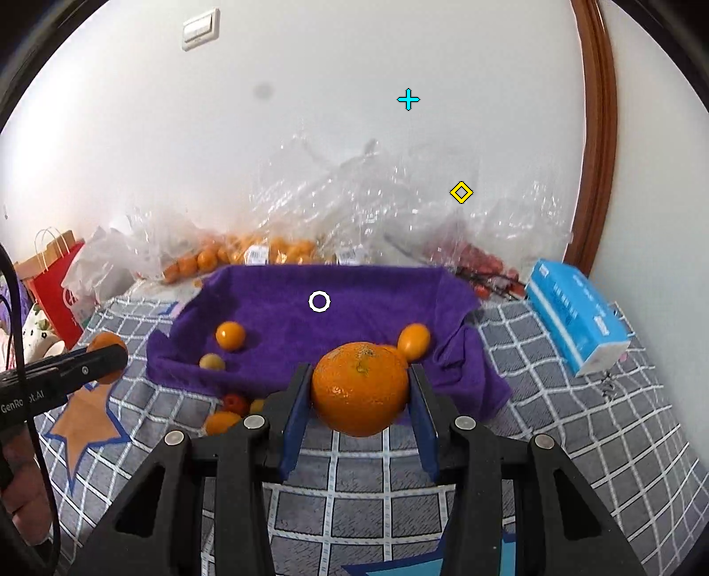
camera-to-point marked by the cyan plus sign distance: 365 mm
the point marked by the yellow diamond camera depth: 298 mm
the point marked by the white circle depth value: 362 mm
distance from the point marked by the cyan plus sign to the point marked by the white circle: 367 mm
